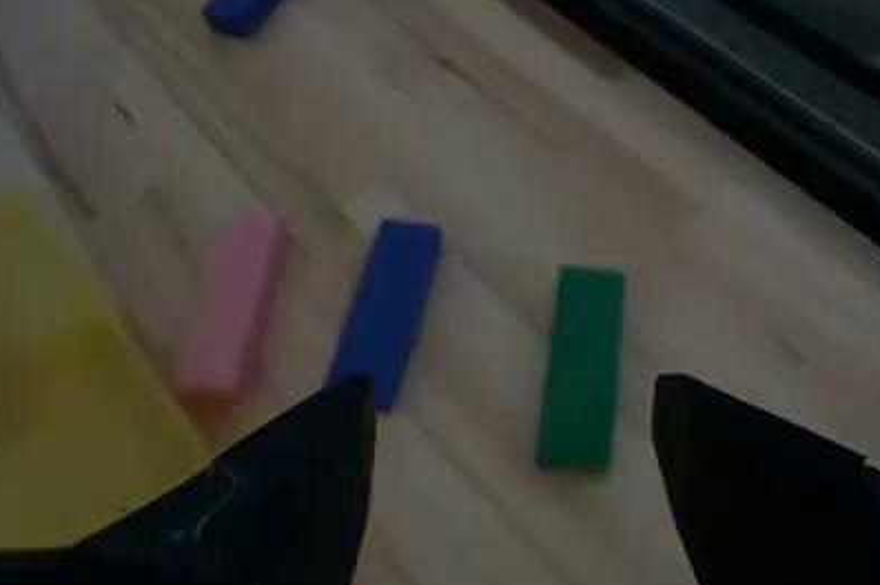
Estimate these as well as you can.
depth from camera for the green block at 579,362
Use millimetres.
258
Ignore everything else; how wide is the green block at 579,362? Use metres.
0.025
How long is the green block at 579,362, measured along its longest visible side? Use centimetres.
7.6
